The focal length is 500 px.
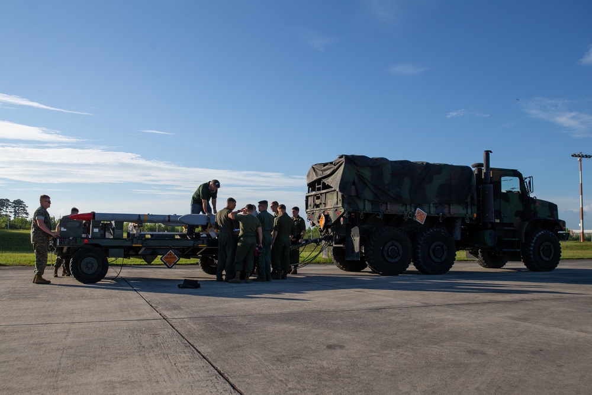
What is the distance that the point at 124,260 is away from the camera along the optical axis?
18688 mm

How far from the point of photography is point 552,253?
15250 millimetres

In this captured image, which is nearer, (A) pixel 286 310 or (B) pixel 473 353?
(B) pixel 473 353

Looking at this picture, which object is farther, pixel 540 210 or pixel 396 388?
pixel 540 210

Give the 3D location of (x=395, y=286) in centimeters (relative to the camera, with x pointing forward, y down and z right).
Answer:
(1005, 181, 202)

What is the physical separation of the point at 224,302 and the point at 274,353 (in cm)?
322

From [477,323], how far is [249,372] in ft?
11.0

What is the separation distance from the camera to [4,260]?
17500 millimetres

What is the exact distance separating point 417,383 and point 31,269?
1345cm

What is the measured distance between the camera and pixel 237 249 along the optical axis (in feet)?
34.6

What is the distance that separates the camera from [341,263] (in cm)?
1489

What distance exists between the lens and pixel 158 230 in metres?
13.2

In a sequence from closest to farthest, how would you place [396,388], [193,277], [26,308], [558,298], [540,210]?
[396,388] < [26,308] < [558,298] < [193,277] < [540,210]

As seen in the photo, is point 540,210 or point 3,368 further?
point 540,210

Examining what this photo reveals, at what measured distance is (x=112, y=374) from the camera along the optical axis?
3961 mm

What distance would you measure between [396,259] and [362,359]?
873 cm

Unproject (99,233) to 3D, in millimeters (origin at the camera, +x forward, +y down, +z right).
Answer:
(10617, 759, -4205)

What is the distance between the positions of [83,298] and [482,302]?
6440 millimetres

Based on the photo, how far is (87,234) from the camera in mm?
10516

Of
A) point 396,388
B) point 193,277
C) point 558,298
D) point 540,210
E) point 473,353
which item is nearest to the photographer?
point 396,388

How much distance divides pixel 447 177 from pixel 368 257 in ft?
11.2

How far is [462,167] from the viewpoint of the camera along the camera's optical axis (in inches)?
559

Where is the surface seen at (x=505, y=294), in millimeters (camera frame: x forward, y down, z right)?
(8961, 1751, 3784)
